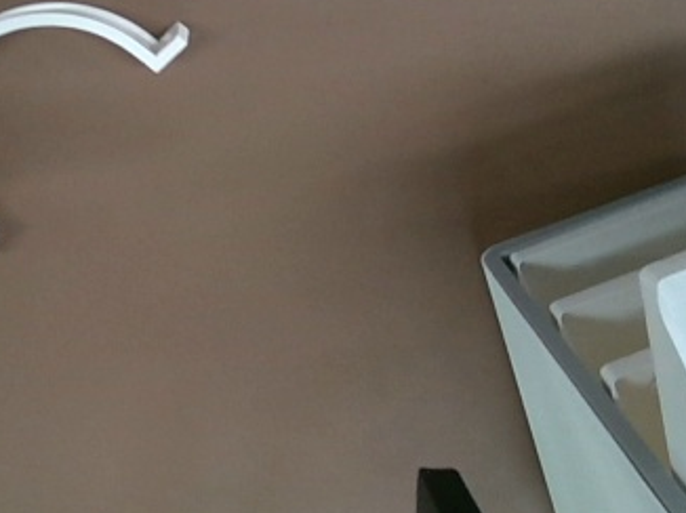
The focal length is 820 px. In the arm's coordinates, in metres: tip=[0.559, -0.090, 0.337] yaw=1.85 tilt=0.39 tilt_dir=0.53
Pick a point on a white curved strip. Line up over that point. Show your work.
White curved strip: pixel (152, 49)
Spot straight below the gripper: (151, 27)
Error right in the image ≈ 0.000 m
Error up in the image ≈ -0.008 m
Image right, in the arm's axes = (cos(yaw), sin(yaw)) = (cos(1.85), sin(1.85)) = (-0.276, 0.961)
Image up, in the arm's axes = (-sin(yaw), cos(yaw)) = (-0.961, -0.276)
Move = error right × image right + error up × image up = 0.000 × (-0.276, 0.961) + (-0.008) × (-0.961, -0.276) = (0.008, 0.002) m
Target = tip + move = (0.559, -0.090) + (0.008, 0.002) = (0.567, -0.088) m
Distance to move = √(0.008² + 0.002²) = 0.008 m
Lined up before moving (within 0.02 m)? 0.008 < 0.02, so yes
